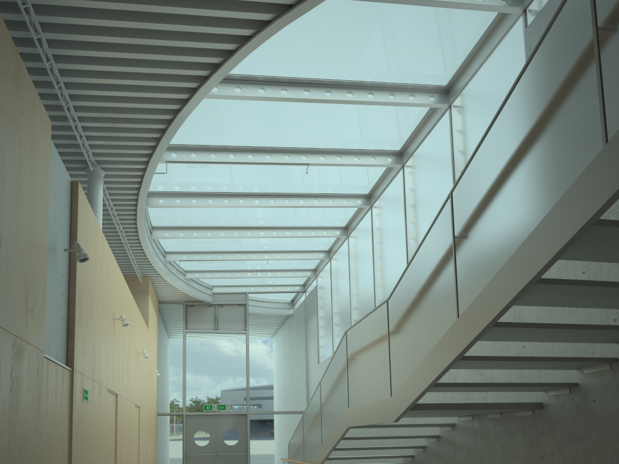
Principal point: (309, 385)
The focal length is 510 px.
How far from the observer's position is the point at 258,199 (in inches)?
397

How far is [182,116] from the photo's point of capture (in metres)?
6.39

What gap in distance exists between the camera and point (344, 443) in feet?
40.8

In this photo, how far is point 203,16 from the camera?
501 cm

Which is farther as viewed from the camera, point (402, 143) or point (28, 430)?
point (402, 143)

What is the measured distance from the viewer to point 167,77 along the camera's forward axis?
19.0 ft

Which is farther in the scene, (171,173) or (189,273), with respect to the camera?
(189,273)

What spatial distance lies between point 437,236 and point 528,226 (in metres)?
1.19

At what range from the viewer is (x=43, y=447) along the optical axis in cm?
444

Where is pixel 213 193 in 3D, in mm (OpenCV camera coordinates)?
(-1843, -3672, 9816)

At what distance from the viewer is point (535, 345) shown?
5.33 m

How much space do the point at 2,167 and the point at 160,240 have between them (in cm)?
903

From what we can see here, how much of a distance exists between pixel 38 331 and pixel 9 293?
0.68 m

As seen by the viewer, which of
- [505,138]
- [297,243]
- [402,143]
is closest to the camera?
[505,138]

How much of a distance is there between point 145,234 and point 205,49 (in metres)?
5.46

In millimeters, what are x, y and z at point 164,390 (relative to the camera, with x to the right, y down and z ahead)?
(-4507, 153, 15921)

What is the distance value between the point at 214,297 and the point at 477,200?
13.8 metres

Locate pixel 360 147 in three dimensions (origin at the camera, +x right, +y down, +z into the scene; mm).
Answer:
(854, -3979, 8584)

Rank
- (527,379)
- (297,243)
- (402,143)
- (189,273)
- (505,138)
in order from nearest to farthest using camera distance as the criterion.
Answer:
(505,138)
(527,379)
(402,143)
(297,243)
(189,273)

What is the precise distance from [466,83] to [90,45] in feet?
15.1

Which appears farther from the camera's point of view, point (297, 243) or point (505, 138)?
point (297, 243)

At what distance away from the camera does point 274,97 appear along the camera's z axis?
667cm

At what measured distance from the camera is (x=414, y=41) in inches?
244
